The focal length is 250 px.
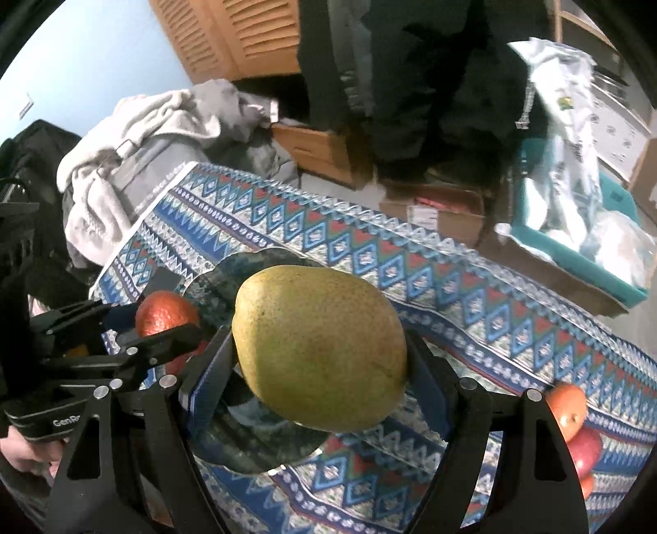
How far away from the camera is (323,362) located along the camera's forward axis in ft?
0.265

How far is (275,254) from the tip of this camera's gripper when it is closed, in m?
0.166

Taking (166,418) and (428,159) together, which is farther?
(428,159)

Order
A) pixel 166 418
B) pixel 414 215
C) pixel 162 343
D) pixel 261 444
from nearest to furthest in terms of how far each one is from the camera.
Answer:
pixel 166 418 → pixel 162 343 → pixel 261 444 → pixel 414 215

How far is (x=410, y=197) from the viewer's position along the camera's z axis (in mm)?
657

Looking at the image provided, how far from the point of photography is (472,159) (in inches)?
18.64

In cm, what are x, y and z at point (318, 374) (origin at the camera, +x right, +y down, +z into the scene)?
(0.0, 3.7, 8.1)

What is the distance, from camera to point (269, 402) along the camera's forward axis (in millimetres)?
89

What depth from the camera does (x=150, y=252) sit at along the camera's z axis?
16.03 inches

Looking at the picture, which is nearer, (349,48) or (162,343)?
(162,343)

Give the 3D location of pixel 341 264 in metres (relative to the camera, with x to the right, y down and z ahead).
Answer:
(0.028, -0.002, 0.298)

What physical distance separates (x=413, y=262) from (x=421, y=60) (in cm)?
30.7

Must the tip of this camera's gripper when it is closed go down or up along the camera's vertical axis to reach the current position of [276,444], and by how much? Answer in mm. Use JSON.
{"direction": "down", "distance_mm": 148}

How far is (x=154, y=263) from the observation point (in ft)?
1.282

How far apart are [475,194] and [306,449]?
2.131ft

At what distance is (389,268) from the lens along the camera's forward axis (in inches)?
10.97

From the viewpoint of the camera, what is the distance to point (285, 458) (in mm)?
200

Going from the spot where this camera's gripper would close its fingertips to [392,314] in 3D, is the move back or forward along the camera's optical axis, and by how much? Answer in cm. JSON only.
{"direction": "back", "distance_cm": 3.3}

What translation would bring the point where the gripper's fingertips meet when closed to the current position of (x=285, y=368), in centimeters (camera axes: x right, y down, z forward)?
(-1.2, -0.1, -4.7)

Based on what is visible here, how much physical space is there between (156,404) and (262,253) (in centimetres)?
23.8

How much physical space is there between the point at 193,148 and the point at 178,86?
67.9 centimetres

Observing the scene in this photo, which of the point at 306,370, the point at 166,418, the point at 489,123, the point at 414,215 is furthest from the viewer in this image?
the point at 414,215

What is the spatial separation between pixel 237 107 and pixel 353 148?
0.379 meters

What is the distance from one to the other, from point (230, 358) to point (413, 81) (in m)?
0.430

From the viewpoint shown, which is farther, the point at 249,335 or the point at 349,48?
the point at 349,48

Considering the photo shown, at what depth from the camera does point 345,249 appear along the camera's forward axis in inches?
11.98

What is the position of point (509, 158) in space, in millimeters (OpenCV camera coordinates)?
(365, -205, 348)
